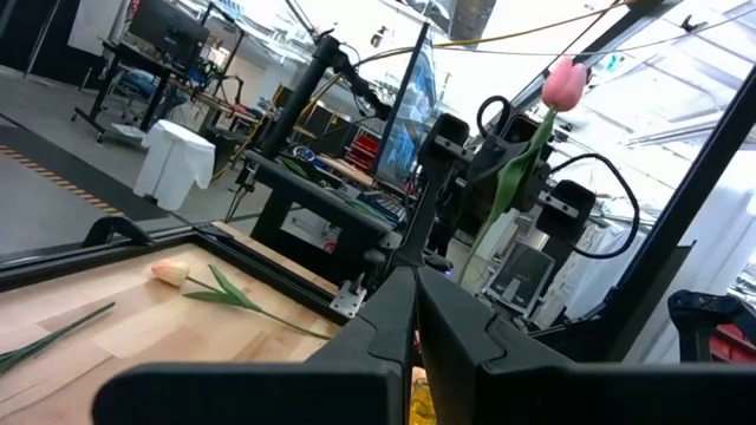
**Question:** Sideways distance, fingertips to the pink tulip at (560, 93)?
**Answer:** right 139mm

**Question:** need the TCP aimed at the pink tulip at (560, 93), camera frame up or down?
**Answer:** up

**Question:** How far ahead of the fingertips, along the gripper's axis, is the pink tulip at (560, 93)?
**Answer:** around 238mm

